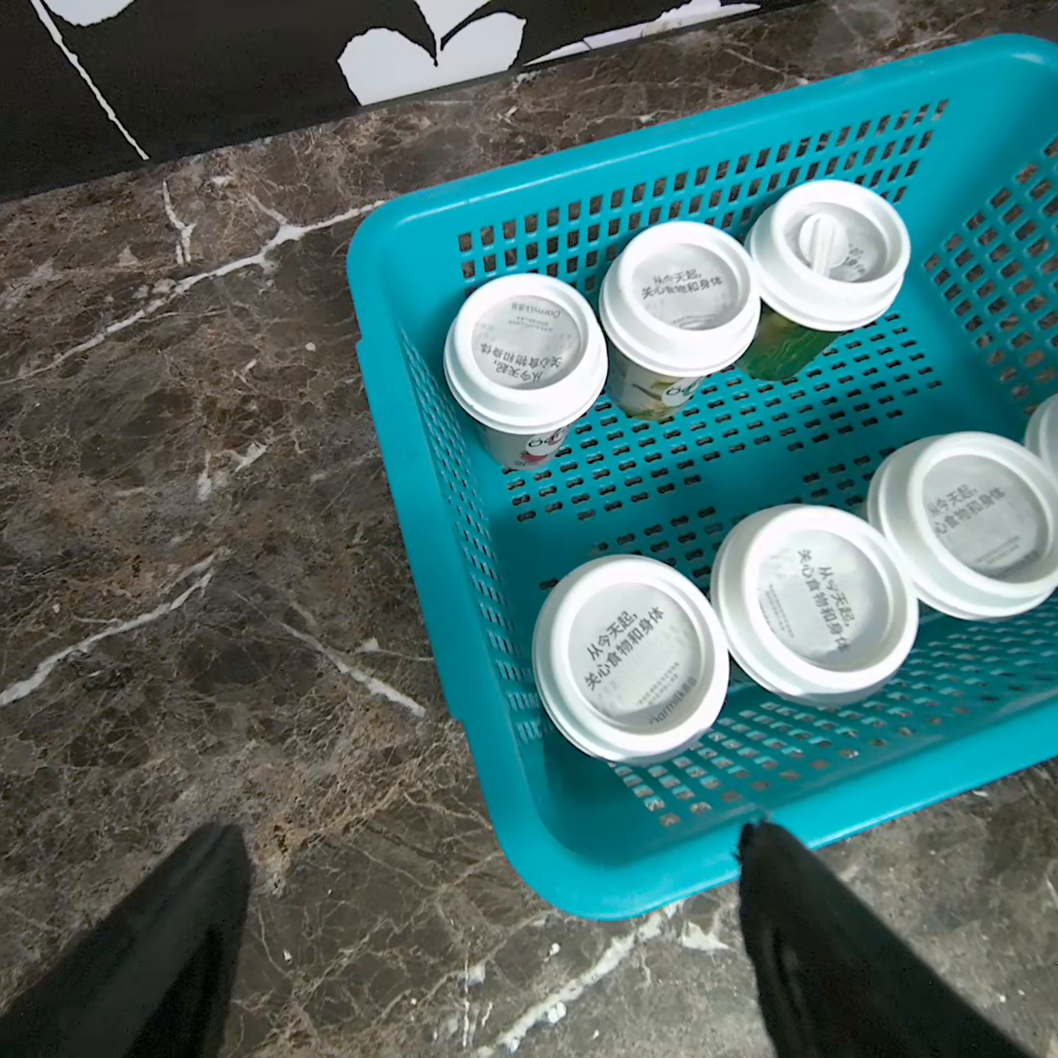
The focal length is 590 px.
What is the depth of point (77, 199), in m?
0.40
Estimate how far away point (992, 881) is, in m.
0.26
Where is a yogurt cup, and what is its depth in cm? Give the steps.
Pixel: (526, 343)
Opposite edges: (481, 286), (569, 428)
Size in pixels = sqrt((569 - 481)^2 + (428 - 286)^2) = 167 px
Actual size ≈ 7.2 cm
Depth = focal length * actual size / size in pixels = 590 * 7.2 / 167 = 25.4 cm
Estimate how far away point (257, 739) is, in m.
0.28
